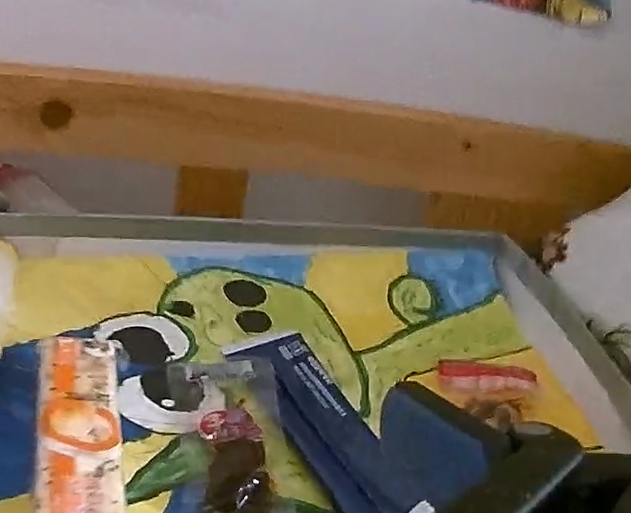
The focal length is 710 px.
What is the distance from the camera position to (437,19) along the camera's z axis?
0.534 meters

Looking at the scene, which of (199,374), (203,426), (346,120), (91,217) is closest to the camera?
(203,426)

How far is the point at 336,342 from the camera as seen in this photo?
406 millimetres

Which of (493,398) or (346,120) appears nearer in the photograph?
(493,398)

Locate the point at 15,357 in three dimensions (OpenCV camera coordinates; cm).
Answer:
(-14.9, 5.3, 33.2)

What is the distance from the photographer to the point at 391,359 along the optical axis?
40.5cm

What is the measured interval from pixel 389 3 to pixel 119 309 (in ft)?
1.019

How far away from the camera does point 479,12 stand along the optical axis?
54.2 cm

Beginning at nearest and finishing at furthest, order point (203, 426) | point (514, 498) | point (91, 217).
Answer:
point (514, 498), point (203, 426), point (91, 217)

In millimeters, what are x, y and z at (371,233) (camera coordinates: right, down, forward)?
(37, -15, 466)

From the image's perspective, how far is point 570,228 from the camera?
0.492 metres

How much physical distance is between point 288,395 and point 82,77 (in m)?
0.233

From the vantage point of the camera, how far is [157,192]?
1.507 ft

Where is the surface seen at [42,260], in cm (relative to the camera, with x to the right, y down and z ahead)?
(-15.8, 0.3, 39.1)

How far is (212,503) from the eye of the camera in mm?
292

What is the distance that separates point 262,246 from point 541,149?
234 mm

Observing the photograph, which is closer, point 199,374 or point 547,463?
point 547,463

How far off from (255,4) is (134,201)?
0.561 ft

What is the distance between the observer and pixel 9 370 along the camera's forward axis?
32.3 cm

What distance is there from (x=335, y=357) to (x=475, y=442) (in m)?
0.291

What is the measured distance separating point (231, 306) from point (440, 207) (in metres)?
0.190

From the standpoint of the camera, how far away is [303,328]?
0.408 meters

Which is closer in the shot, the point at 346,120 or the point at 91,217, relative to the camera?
the point at 91,217
